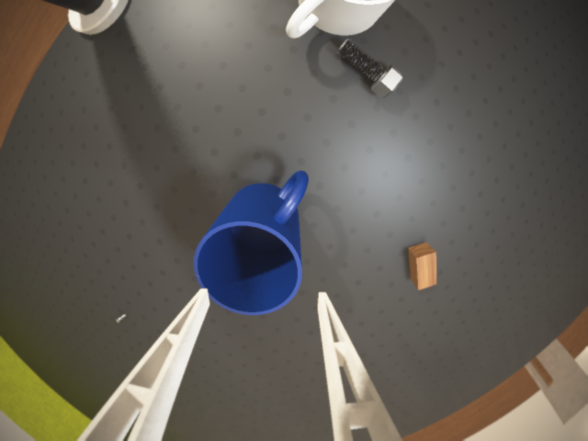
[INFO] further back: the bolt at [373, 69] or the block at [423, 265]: The block.
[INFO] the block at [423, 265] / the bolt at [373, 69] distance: 0.223 meters.
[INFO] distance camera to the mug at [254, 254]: 0.299 meters.
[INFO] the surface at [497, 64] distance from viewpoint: 0.227 meters.
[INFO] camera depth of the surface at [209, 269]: 0.218 meters.
